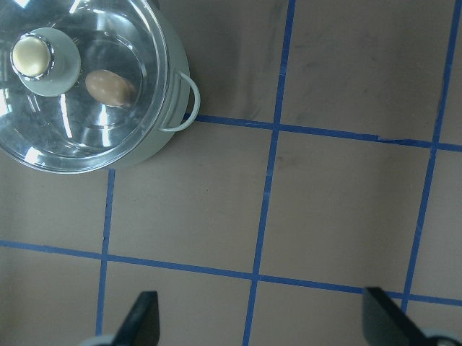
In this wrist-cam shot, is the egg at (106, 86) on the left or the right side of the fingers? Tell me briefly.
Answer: That's left.
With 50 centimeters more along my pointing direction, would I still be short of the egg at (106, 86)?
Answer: no
